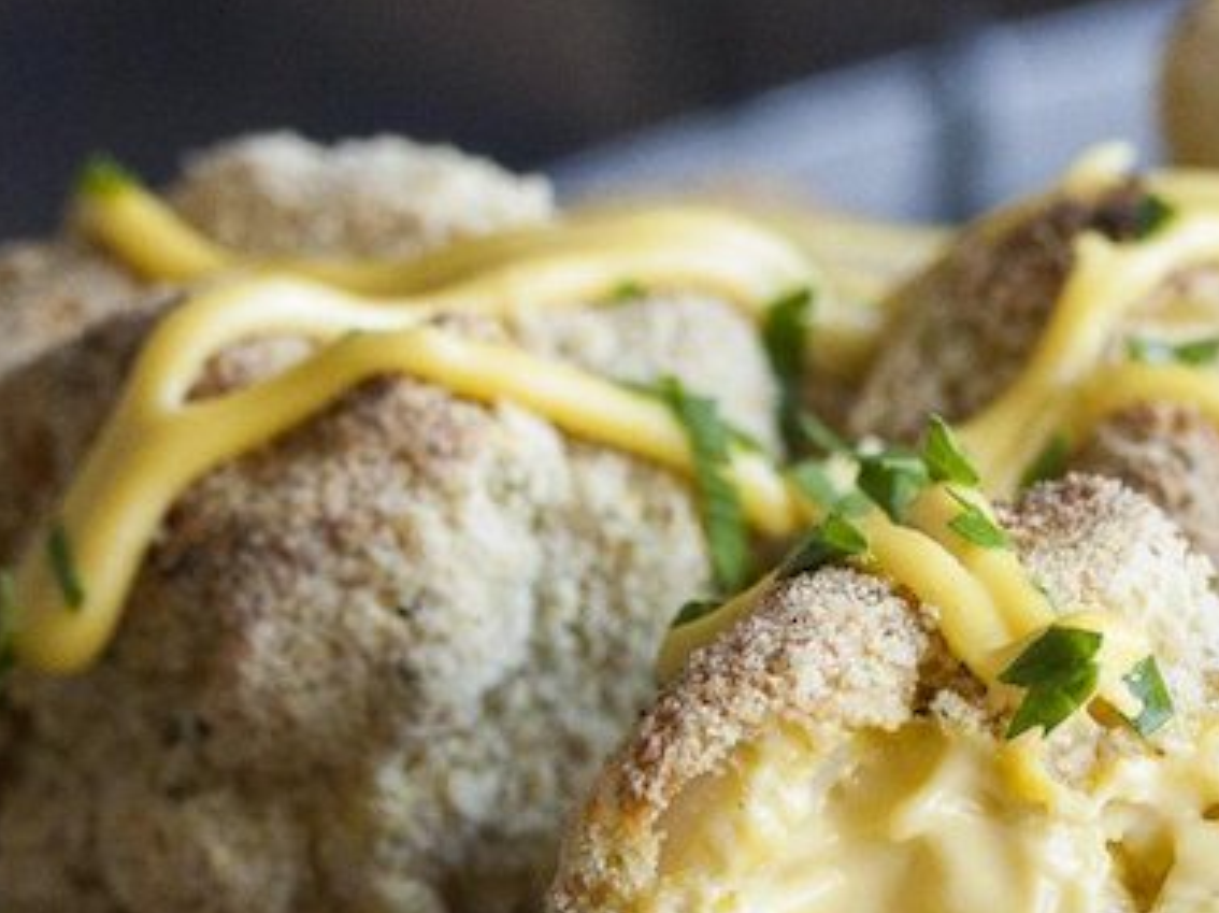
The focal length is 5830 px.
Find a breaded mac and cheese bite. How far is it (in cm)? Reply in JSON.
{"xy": [998, 911], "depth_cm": 27.1}
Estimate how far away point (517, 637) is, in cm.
31.1
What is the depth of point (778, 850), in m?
0.273
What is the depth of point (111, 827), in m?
0.318
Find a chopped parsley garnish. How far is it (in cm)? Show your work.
Location: (711, 479)
Edge pixels: (675, 375), (740, 582)
Size in the image = √((740 - 675)² + (582 - 375)²) = 217 px
Real size ≈ 1.2 cm
Depth = focal length × real size / size in the image = 5830 × 1.2 / 217 = 32.2 cm
